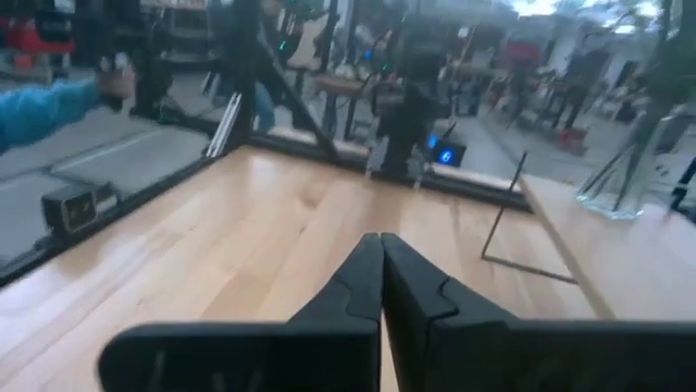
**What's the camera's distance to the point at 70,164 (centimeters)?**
Roughly 200.5 cm from the viewpoint.

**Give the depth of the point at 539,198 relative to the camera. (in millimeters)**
409 mm, roughly.

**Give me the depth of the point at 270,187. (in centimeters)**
Its depth is about 63.0 cm.

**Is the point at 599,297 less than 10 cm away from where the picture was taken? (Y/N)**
N

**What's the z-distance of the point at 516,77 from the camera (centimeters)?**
Looks like 411.7 cm.

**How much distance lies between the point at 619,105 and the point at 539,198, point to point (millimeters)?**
About 4833 mm apart.

